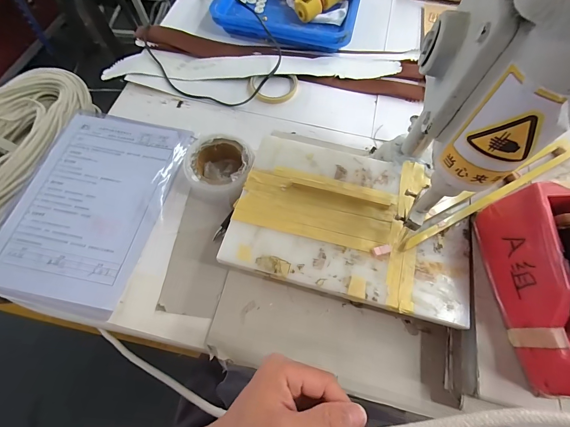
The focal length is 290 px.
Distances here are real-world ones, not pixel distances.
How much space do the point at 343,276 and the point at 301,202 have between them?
0.358 ft

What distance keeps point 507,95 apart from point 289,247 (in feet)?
0.83

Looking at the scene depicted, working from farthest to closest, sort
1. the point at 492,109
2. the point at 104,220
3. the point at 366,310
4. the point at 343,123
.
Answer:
the point at 343,123
the point at 104,220
the point at 366,310
the point at 492,109

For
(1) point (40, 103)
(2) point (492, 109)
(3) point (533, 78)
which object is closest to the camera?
(3) point (533, 78)

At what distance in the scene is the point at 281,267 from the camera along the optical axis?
1.158ft

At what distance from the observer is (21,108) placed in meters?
0.79

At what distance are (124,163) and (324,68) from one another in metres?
0.39

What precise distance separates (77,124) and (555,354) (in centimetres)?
70.2

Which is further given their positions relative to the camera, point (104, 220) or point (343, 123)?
point (343, 123)

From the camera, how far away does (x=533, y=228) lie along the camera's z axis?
0.967 ft

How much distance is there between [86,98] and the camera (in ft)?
2.75

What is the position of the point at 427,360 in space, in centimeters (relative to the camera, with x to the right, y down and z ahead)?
(17.9, 18.5, 37.1)

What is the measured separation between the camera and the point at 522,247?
0.30m

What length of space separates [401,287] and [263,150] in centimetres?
25.8

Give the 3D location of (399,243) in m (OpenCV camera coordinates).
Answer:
(0.142, 0.037, 0.365)

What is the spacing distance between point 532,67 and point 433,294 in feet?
0.84

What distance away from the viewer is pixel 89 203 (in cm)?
44.6

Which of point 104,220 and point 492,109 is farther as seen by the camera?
point 104,220

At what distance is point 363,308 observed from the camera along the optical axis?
394 millimetres

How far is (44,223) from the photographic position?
1.399 ft

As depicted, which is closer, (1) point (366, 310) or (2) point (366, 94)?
(1) point (366, 310)

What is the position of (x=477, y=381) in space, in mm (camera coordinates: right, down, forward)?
(202, 176, 308)

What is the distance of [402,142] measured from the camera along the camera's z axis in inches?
17.07
